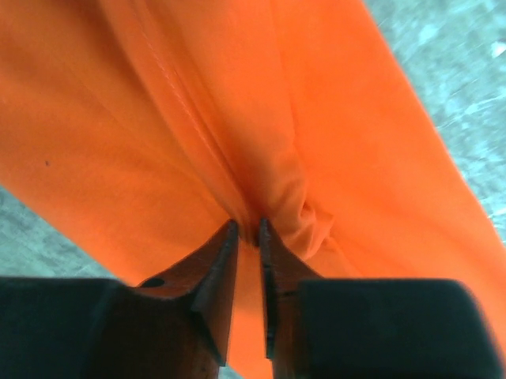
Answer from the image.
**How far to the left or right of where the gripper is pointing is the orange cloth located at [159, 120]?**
It's 4.2 cm to the left.

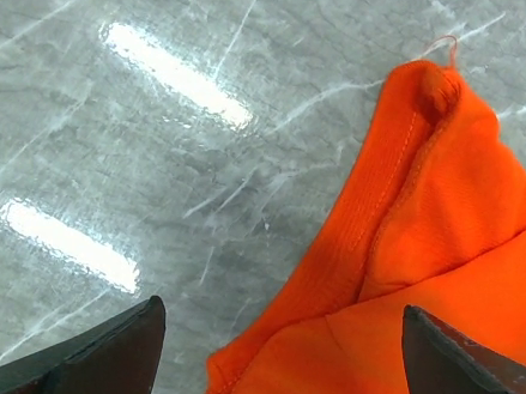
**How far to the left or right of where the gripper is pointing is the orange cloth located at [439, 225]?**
It's 7.3 cm to the right.

